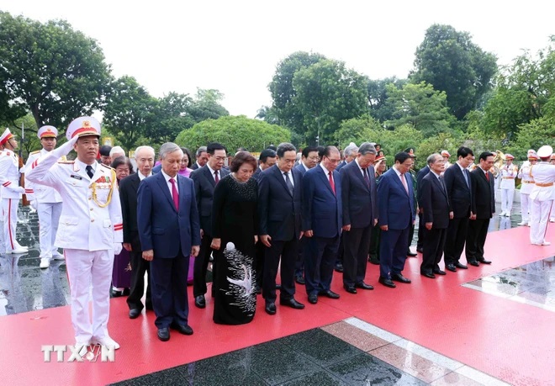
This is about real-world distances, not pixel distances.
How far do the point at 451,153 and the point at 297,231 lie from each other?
1389 cm

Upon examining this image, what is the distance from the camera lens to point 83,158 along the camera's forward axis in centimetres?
305

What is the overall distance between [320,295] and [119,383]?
8.01 feet

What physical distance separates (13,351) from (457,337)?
374 centimetres

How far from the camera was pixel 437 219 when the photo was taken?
17.1 feet

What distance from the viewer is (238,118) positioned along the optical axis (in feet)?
74.5

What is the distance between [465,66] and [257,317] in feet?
111

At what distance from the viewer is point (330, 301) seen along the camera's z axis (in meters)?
4.39

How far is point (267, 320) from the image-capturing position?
12.6 ft

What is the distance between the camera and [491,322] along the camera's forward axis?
3922 mm

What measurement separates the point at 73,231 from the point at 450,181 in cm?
484

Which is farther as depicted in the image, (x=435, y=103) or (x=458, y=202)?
(x=435, y=103)

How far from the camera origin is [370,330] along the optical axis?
365 cm

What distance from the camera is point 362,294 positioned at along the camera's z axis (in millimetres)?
4656

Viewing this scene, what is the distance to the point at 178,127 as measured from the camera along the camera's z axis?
27969mm

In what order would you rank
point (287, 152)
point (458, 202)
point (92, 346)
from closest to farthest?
point (92, 346) → point (287, 152) → point (458, 202)

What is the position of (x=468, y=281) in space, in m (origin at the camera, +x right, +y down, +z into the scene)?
(2.52, 1.16, 5.23)

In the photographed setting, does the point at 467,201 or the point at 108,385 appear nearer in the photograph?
the point at 108,385

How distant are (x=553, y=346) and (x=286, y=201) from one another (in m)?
2.69

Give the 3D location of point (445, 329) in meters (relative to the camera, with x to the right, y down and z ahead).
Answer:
(1.58, 1.28, 3.73)

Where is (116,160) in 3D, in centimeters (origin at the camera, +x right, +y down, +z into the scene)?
(-178, -36, 438)

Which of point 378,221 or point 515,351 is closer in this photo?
point 515,351

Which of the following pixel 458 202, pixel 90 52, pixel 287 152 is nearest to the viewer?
pixel 287 152
